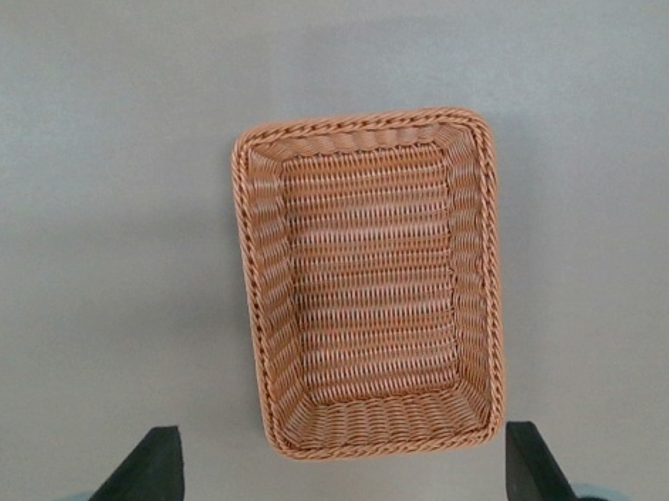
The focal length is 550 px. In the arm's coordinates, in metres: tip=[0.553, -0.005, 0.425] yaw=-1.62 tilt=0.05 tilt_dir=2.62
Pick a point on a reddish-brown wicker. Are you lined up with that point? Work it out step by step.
Reddish-brown wicker: at (367, 213)
Going straight down, the gripper lands at: (375, 227)
Gap right in the image ≈ -0.009 m
Gap up in the image ≈ 0.016 m
Image right, in the arm's axes = (cos(yaw), sin(yaw)) = (cos(-1.62), sin(-1.62)) = (-0.049, -0.999)
Image up, in the arm's axes = (-sin(yaw), cos(yaw)) = (0.999, -0.049)
Move = gap right × image right + gap up × image up = -0.009 × (-0.049, -0.999) + 0.016 × (0.999, -0.049) = (0.016, 0.008) m
Goal = tip + move = (0.553, -0.005) + (0.016, 0.008) = (0.569, 0.003) m
Distance to move = √(0.016² + 0.008²) = 0.018 m
Lined up (within 0.02 m)? 0.018 < 0.02, so yes
